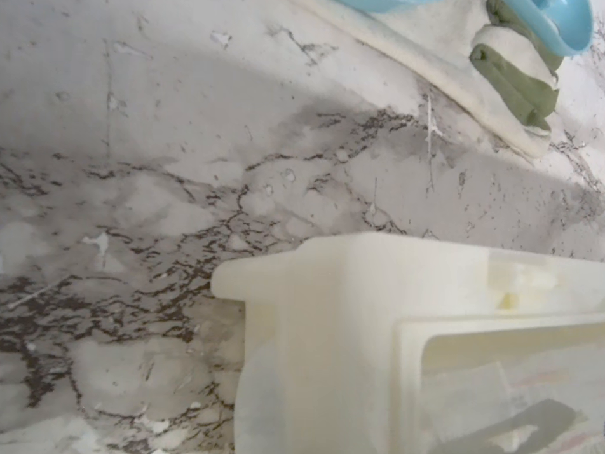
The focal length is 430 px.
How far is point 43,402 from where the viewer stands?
0.381ft

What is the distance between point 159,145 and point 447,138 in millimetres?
152

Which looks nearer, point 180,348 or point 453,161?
point 180,348

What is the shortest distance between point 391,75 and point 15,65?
5.85 inches

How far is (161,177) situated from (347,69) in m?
0.095

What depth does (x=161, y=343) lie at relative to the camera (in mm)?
135

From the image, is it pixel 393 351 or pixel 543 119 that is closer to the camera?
pixel 393 351

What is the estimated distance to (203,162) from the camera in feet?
0.486

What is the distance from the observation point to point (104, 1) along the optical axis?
13.5cm

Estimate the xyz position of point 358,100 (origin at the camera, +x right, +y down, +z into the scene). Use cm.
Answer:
(2.6, -5.2, 19.1)

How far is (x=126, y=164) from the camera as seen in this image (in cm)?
13.4

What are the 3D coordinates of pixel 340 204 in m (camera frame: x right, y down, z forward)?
(0.017, -0.008, 0.181)

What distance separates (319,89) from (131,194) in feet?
0.285

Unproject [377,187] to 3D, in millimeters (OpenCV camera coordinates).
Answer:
(35, -16, 194)

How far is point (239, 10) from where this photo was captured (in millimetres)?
161

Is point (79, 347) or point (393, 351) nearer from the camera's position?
point (393, 351)

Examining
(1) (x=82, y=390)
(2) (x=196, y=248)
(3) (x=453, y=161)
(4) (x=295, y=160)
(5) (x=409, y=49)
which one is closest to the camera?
(1) (x=82, y=390)

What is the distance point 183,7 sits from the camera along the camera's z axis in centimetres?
14.9

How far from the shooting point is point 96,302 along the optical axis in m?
0.126

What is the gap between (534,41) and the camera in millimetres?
261

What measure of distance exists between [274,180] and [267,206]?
0.010 m

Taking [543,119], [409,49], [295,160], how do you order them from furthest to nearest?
[543,119] → [409,49] → [295,160]

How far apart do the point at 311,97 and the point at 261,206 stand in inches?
1.94
